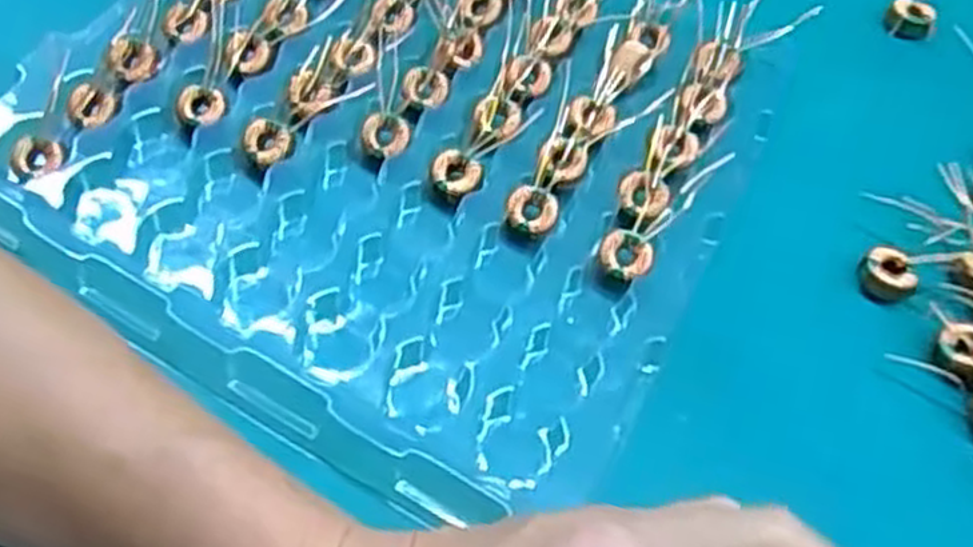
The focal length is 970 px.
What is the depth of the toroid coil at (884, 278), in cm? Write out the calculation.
Edge pixels: (857, 276), (919, 276)
Actual span ~ 2.5 cm
Span in pixels = 919 - 857 = 62 px
Distance from the camera = focal length * actual span / span in pixels = 970 * 2.5 / 62 = 39.1 cm
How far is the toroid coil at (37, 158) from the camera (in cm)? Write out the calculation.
Edge pixels: (9, 157), (65, 157)
Actual span ~ 2.3 cm
Span in pixels = 65 - 9 = 56 px
Distance from the camera = focal length * actual span / span in pixels = 970 * 2.3 / 56 = 39.8 cm
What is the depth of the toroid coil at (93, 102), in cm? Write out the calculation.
Edge pixels: (66, 104), (120, 104)
Actual span ~ 2.3 cm
Span in pixels = 120 - 66 = 54 px
Distance from the camera = focal length * actual span / span in pixels = 970 * 2.3 / 54 = 41.3 cm
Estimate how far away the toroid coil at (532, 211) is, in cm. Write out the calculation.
Edge pixels: (505, 211), (559, 211)
Actual span ~ 2.3 cm
Span in pixels = 559 - 505 = 54 px
Distance from the camera = focal length * actual span / span in pixels = 970 * 2.3 / 54 = 41.3 cm
